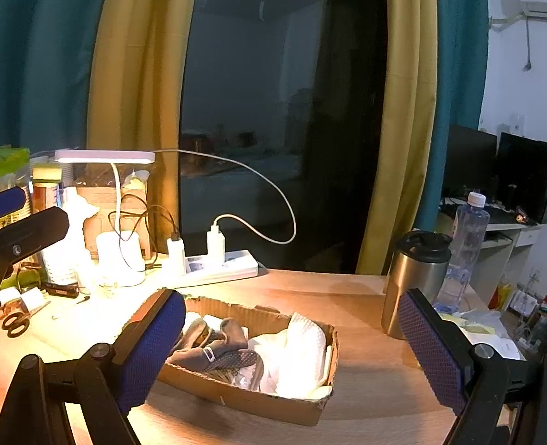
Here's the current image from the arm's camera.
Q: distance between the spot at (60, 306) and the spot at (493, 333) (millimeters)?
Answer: 720mm.
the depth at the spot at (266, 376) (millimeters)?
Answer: 312mm.
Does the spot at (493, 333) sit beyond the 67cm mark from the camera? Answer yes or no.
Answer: No.
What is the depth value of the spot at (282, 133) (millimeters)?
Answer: 918mm.
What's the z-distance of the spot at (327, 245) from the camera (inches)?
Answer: 42.5in.
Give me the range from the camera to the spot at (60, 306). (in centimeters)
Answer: 39.4cm.
